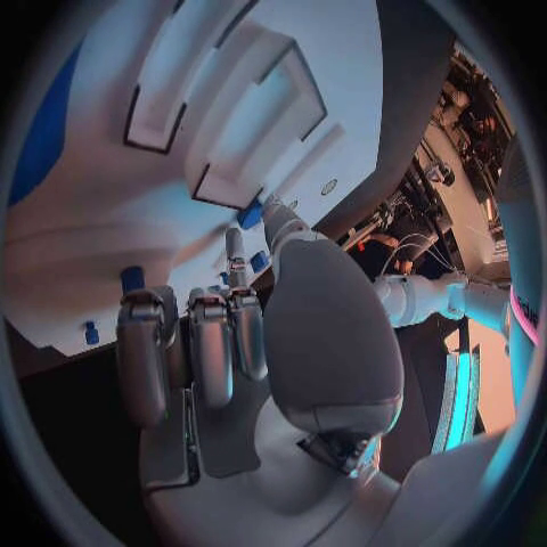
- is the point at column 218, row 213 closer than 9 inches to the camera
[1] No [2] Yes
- 2
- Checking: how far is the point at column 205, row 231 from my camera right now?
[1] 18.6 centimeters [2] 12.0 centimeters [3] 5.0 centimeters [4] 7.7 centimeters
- 2
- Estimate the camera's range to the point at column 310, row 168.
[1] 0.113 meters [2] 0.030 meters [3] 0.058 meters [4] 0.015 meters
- 1
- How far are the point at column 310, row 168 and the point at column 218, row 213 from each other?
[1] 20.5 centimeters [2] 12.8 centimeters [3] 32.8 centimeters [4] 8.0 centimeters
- 4
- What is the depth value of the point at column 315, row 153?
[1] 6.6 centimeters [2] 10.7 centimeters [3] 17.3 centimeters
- 2
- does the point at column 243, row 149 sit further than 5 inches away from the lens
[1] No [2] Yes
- 1
